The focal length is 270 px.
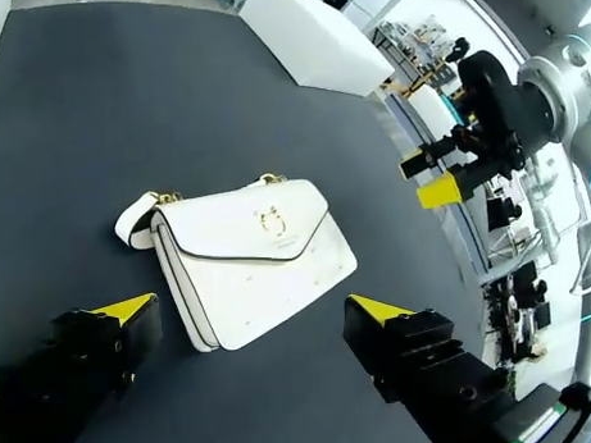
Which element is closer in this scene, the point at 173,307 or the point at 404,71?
the point at 173,307

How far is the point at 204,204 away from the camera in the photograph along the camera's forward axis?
0.768 ft

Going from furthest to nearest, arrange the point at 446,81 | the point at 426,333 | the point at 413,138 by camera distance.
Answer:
the point at 446,81, the point at 413,138, the point at 426,333

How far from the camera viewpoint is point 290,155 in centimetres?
43.4

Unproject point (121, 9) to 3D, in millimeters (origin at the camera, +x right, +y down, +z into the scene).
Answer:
(-332, -433, 335)

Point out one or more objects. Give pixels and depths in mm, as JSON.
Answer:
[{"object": "bag", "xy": [248, 257], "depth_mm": 231}]

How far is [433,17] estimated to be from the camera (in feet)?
13.07

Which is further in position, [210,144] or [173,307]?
[210,144]

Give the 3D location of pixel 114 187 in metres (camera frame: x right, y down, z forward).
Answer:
(-0.184, -0.034, 0.233)

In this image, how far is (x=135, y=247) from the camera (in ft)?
0.73

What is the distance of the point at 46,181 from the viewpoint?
18.2 cm

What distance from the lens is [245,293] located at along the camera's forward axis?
0.22 m

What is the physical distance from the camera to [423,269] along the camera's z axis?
580 mm

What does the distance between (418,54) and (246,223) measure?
6283 mm

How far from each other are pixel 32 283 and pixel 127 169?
6.30 inches

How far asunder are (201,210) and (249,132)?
21.1 centimetres

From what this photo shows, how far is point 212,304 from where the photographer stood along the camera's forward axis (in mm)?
194

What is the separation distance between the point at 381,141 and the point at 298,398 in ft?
2.23
